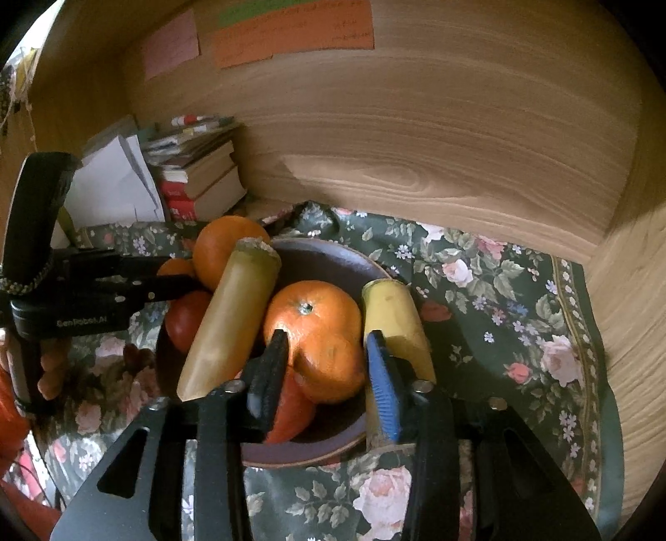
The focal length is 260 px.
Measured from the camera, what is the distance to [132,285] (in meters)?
0.130

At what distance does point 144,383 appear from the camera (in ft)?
0.533

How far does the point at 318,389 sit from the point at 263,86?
32.3 centimetres

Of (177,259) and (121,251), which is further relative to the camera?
(121,251)

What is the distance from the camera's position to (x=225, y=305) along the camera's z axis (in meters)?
0.145

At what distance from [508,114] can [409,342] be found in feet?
0.785

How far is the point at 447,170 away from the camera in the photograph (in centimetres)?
24.1

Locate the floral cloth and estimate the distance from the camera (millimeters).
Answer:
(500, 312), 197 millimeters

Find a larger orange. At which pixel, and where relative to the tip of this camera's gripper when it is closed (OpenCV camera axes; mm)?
(312,312), offset (-8, -16, 15)

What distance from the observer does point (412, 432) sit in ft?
0.209

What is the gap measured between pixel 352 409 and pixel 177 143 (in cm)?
30.6

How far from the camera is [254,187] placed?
0.365 metres

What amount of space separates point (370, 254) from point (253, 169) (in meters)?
0.216

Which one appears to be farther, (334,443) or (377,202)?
(377,202)

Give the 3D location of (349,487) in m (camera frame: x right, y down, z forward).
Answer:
(0.014, 0.124, 0.114)

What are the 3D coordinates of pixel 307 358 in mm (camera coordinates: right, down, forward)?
(-9, 40, 120)

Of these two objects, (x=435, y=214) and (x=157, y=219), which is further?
(x=157, y=219)

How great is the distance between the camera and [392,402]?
74 mm

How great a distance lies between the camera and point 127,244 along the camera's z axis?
275 mm

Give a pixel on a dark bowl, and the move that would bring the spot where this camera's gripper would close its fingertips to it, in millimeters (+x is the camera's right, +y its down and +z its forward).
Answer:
(333, 258), offset (6, -52, 101)

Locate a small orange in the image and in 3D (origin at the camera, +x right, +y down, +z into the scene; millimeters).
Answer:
(333, 366), at (4, 43, 116)
